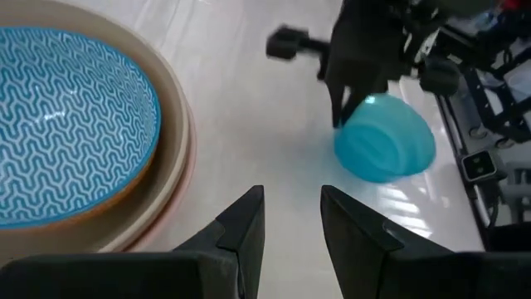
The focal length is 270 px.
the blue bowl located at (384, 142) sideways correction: Right by 121 millimeters.
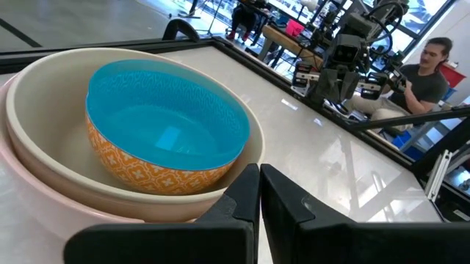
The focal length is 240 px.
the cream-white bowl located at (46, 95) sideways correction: Left by 148 millimeters.
